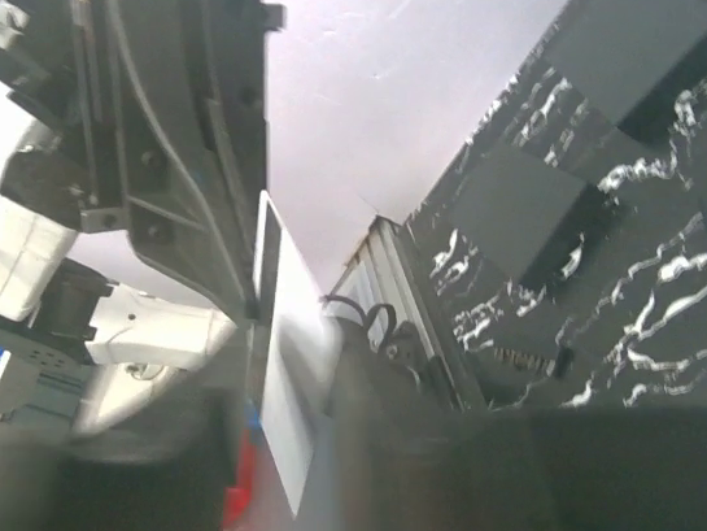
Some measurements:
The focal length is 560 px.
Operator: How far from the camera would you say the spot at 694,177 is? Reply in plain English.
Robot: Maybe 41.5 cm.
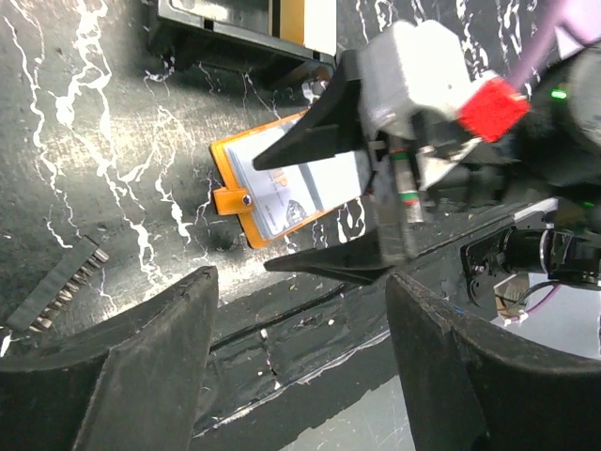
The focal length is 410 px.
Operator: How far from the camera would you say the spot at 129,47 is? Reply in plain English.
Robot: Maybe 32.8 cm.
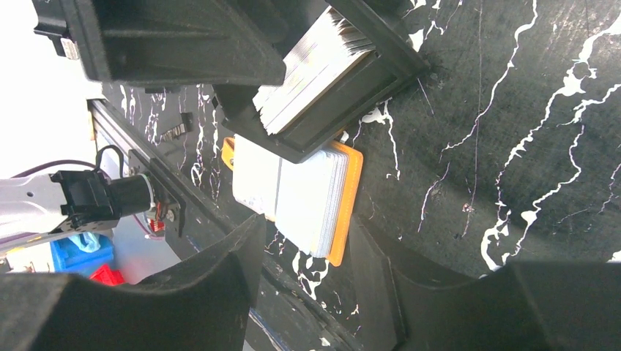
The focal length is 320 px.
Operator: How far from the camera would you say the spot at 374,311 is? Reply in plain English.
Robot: Maybe 9.3 cm.
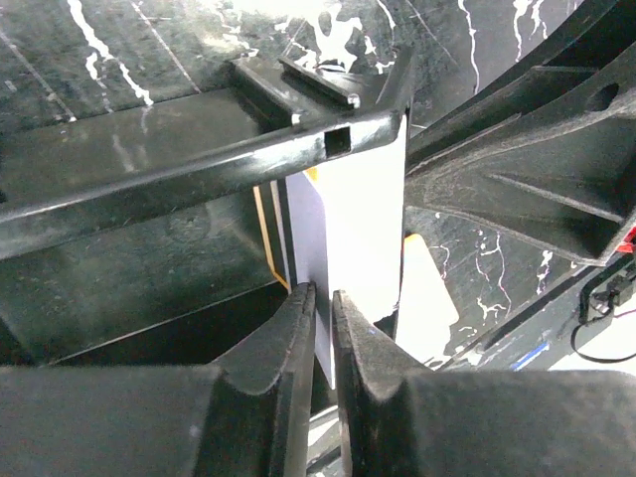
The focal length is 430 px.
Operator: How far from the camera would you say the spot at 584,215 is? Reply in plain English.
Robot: Maybe 15.2 cm.
